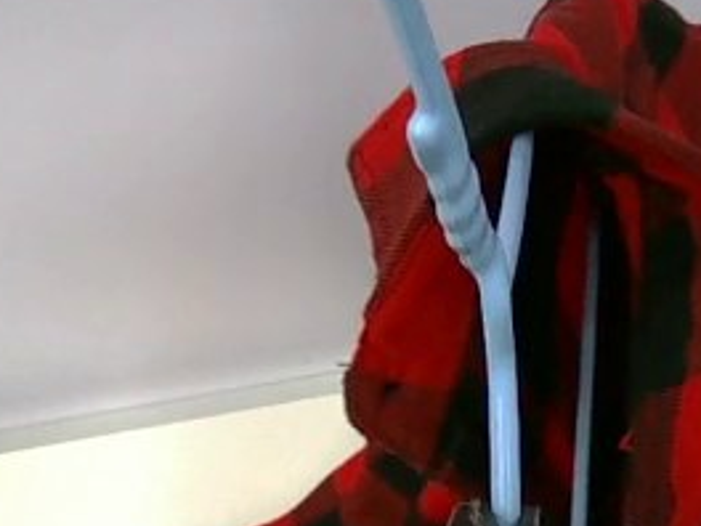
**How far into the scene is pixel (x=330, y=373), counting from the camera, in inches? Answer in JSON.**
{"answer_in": 26.2}

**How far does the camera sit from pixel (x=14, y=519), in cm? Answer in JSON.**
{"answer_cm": 63.2}

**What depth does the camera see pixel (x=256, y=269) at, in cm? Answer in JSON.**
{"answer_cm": 60.3}

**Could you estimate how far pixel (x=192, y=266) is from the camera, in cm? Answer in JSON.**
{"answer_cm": 59.7}

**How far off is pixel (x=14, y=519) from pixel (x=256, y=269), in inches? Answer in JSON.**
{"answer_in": 8.2}

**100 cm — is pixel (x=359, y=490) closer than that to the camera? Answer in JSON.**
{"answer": true}

